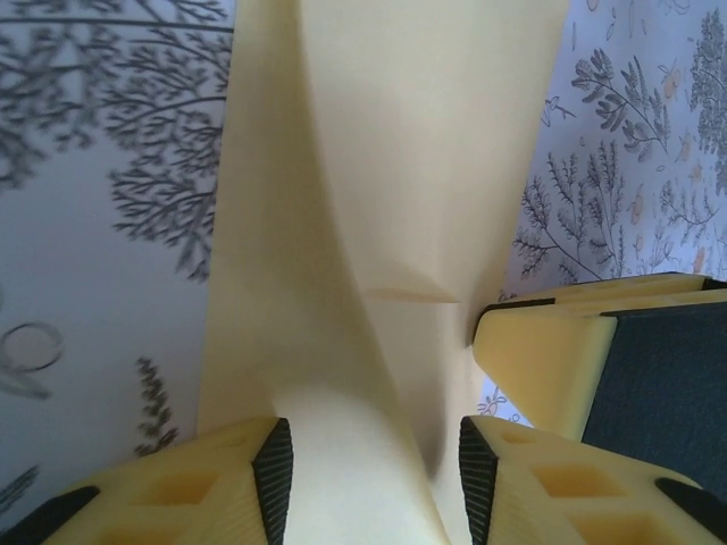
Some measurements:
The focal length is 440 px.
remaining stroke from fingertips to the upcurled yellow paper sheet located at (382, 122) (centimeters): 3.6
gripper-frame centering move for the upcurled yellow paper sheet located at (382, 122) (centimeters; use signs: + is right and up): 0.1, 5.9
